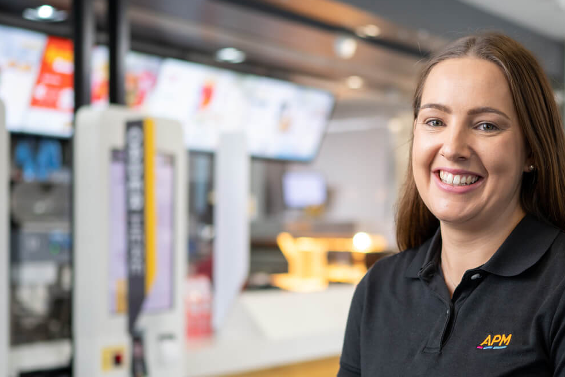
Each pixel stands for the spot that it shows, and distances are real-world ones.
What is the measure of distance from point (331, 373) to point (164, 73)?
7.06ft

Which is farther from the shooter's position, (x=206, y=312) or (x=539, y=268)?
(x=206, y=312)

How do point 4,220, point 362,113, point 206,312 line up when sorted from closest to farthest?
point 4,220 → point 206,312 → point 362,113

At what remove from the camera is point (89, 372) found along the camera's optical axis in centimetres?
321

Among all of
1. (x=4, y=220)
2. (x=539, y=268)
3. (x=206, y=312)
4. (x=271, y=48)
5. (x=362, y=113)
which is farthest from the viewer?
(x=362, y=113)

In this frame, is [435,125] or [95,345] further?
[95,345]

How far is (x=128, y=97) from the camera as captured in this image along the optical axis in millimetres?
5515

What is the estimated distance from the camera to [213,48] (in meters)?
5.85

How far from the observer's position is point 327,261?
8.87m

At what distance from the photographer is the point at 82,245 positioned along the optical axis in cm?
325

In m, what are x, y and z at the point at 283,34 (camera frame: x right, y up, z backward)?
(0.01, 0.96, -5.62)

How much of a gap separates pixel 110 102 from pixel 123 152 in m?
0.23

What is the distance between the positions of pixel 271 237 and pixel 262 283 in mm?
1748

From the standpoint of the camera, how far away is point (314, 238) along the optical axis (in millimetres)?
9790

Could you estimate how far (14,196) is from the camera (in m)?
4.76

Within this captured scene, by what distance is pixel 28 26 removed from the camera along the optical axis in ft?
16.3

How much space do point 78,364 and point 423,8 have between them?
3.54 m

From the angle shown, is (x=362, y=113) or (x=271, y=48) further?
(x=362, y=113)

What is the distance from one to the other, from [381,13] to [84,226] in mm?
2792

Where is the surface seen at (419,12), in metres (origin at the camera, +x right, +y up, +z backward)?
(0.89, 1.14, -5.75)

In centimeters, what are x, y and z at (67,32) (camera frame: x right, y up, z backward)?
(-122, 88, -520)

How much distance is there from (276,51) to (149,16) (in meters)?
1.18

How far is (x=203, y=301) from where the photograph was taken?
14.9 feet
